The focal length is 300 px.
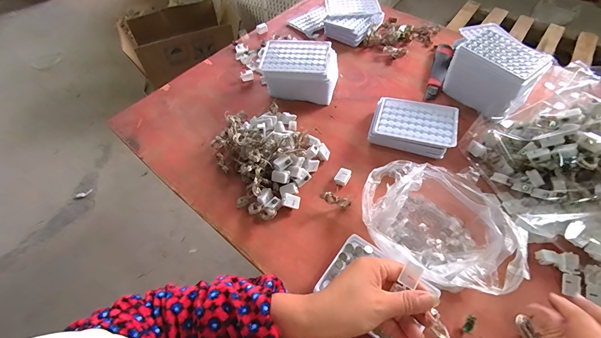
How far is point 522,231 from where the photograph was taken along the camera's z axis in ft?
1.213

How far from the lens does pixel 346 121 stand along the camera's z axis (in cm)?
57.7

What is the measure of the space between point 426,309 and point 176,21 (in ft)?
4.782

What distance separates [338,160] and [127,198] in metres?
0.845

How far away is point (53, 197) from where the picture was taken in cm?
109.0

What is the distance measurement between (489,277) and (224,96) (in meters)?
0.550

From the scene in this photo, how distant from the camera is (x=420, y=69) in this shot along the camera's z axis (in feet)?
2.126

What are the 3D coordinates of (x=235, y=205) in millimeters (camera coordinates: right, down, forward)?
(-102, 58, 473)

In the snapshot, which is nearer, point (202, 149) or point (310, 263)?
point (310, 263)

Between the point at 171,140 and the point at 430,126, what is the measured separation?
0.468 meters

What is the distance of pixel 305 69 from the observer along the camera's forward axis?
55.7 cm

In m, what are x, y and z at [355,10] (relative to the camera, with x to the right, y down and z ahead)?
(0.133, -0.385, 0.726)

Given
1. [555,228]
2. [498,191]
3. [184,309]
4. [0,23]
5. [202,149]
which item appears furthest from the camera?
[0,23]

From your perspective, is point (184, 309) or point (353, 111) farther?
point (353, 111)

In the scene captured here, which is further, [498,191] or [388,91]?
[388,91]

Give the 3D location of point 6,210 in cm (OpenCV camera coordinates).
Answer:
(-105.2, 14.7, 107.8)

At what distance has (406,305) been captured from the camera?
0.290m

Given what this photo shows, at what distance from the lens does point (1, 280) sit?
0.934 m

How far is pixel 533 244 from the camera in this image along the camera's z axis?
0.421 metres

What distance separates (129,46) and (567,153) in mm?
1343

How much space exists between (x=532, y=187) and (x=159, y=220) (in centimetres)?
103.1

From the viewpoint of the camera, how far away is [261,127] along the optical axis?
0.479m

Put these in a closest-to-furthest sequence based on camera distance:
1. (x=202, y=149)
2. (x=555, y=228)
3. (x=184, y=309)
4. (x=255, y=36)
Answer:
(x=184, y=309) < (x=555, y=228) < (x=202, y=149) < (x=255, y=36)
